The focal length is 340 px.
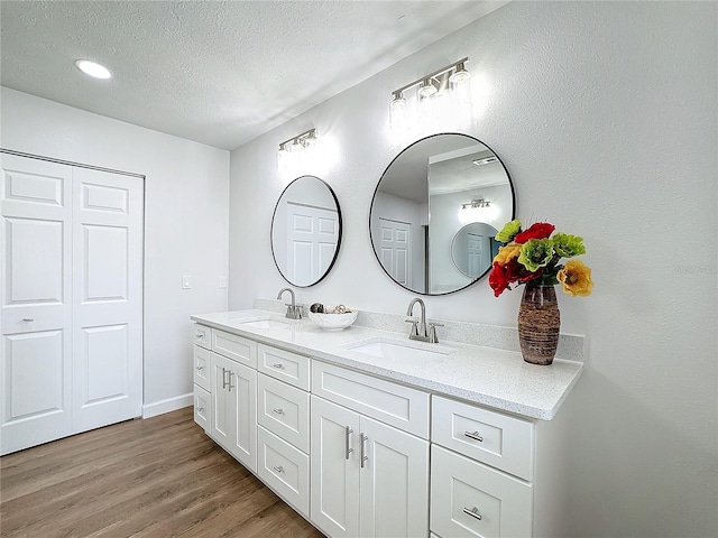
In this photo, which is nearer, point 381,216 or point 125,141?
point 381,216

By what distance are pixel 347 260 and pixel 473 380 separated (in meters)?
1.30

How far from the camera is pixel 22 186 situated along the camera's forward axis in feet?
7.63

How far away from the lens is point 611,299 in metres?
1.28

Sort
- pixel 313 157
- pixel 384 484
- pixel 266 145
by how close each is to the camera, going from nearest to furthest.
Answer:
1. pixel 384 484
2. pixel 313 157
3. pixel 266 145

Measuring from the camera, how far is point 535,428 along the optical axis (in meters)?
0.94

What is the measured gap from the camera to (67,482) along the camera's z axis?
78.8 inches

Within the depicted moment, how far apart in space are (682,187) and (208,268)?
10.8 ft

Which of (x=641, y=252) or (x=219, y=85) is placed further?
(x=219, y=85)

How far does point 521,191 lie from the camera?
1.51 m

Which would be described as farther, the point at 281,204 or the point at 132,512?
the point at 281,204

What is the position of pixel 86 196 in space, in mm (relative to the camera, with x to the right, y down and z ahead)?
(-2069, -550, 2592)

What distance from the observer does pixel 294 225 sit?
2.62 metres

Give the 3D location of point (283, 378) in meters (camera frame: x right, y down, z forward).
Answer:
(-0.38, 0.55, 1.72)

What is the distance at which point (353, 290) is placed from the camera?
7.22 feet

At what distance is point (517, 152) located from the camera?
151cm

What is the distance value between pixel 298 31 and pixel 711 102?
5.53 feet

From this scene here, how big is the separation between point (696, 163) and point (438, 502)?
1404mm

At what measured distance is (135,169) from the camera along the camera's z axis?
2799mm

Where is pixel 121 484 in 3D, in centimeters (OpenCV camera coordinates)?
(-138, 125, 198)

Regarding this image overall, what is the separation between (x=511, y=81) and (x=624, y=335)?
115 cm

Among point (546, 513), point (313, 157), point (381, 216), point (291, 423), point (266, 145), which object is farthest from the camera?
point (266, 145)

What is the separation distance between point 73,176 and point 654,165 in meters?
3.44
